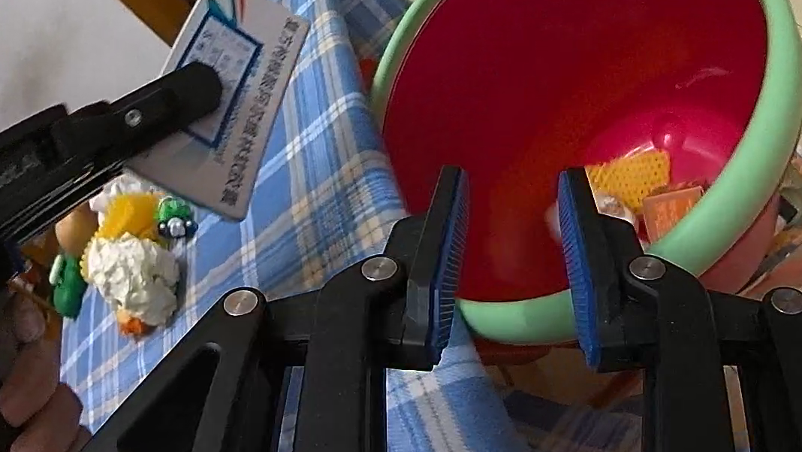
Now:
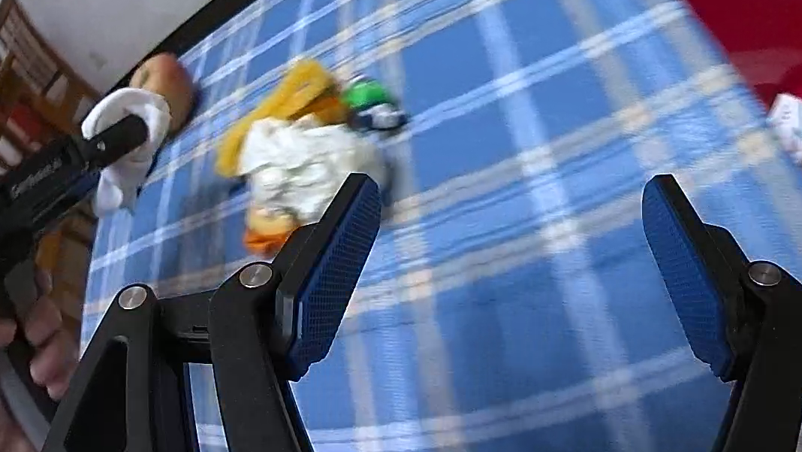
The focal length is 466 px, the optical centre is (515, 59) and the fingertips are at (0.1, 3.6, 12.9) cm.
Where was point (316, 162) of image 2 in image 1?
[119, 266]
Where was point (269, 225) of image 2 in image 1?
[123, 316]
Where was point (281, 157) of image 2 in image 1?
[101, 265]
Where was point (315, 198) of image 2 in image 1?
[123, 292]
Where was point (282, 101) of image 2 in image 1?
[110, 224]
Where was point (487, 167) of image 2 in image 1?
[225, 260]
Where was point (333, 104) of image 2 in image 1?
[148, 220]
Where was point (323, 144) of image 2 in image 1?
[125, 252]
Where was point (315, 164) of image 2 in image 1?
[118, 267]
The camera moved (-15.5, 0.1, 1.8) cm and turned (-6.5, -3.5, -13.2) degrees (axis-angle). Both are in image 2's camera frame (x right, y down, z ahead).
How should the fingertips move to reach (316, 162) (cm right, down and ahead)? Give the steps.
Match in image 1: (119, 266)
Lens distortion: too large to triangulate
Depth by eye ≈ 18.5 cm
Right of the camera ≈ -8.6 cm
Down from the camera ≈ 4.4 cm
From the fingertips = (right, down, depth) - fingertips = (-8.6, 4.4, 18.5) - (0.1, 3.6, 12.9) = (-8.7, 0.8, 5.6) cm
Between the fingers? no
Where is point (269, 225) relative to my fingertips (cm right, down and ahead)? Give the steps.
Match in image 1: (123, 316)
Lens distortion: too large to triangulate
Depth by eye ≈ 20.3 cm
Right of the camera ≈ -12.6 cm
Down from the camera ≈ 8.5 cm
From the fingertips = (right, down, depth) - fingertips = (-12.6, 8.5, 20.3) - (0.1, 3.6, 12.9) = (-12.7, 4.9, 7.4) cm
Between the fingers? no
